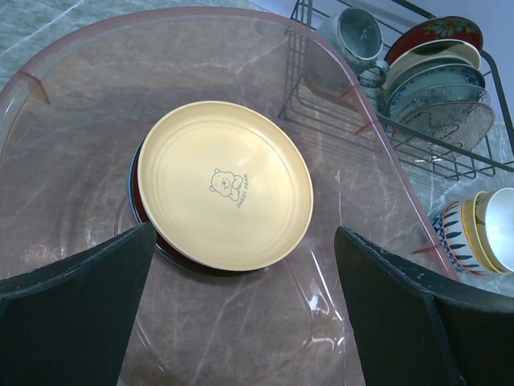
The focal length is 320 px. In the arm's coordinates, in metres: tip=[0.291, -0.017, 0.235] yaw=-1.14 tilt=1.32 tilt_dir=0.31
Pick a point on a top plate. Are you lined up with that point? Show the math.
Top plate: at (226, 186)
Where the gripper would land if lowered straight down: (167, 286)
Error right in the image ≈ 0.047 m
Error up in the image ≈ 0.108 m
Image right, in the arm's axes = (cos(yaw), sin(yaw)) = (cos(-1.14), sin(-1.14)) = (0.418, -0.909)
Image up, in the arm's axes = (-sin(yaw), cos(yaw)) = (0.909, 0.418)
Move = error right × image right + error up × image up = 0.047 × (0.418, -0.909) + 0.108 × (0.909, 0.418) = (0.118, 0.002) m
Target = tip + move = (0.291, -0.017) + (0.118, 0.002) = (0.409, -0.015) m
Distance to move = √(0.118² + 0.002²) = 0.118 m
Lined up (within 0.02 m)? 0.118 ≥ 0.02, so no
